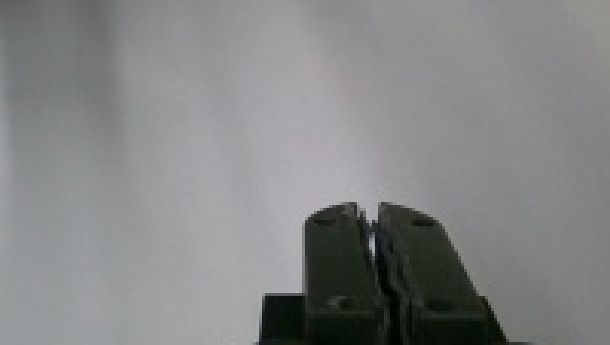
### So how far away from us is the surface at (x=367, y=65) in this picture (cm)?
It's 23.6 cm away.

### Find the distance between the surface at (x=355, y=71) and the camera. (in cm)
It's about 23.6 cm away.

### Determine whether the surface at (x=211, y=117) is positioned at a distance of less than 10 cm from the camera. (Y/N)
N

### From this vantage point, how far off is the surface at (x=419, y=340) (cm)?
About 7.4 cm from the camera.

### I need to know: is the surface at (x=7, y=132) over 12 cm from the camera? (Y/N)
Y

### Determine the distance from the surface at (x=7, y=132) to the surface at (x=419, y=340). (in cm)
Roughly 21.3 cm in a straight line.

